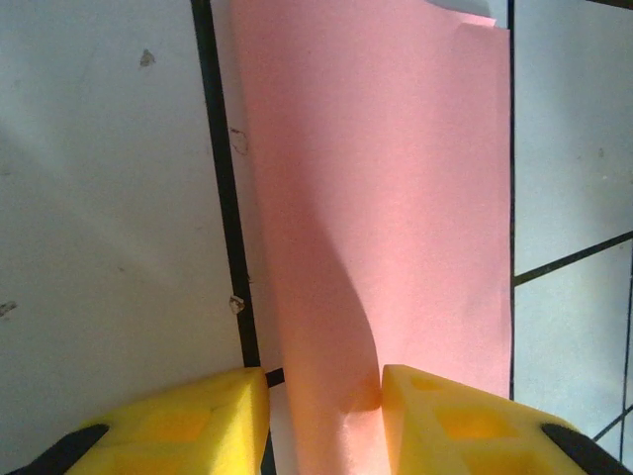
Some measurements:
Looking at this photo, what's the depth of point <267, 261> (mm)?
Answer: 90 mm
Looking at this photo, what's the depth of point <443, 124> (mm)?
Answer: 113 mm
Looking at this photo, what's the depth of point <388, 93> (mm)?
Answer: 101 mm
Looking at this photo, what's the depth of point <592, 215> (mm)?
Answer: 166 mm
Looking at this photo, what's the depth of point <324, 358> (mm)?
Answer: 100 mm
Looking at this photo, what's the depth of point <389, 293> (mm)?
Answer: 109 mm
